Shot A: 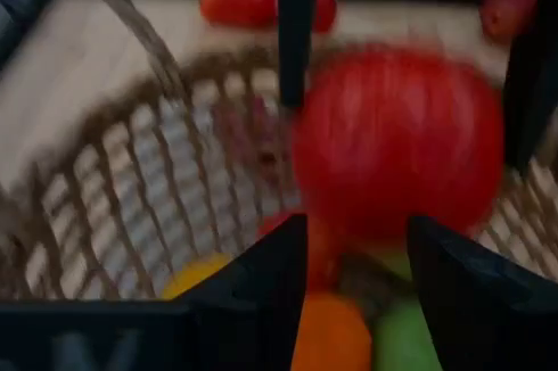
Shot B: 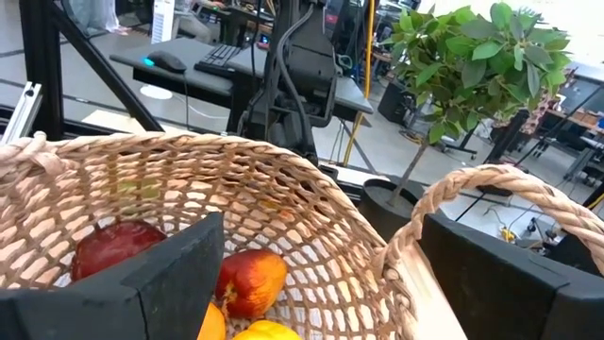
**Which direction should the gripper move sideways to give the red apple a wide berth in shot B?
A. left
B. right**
B.

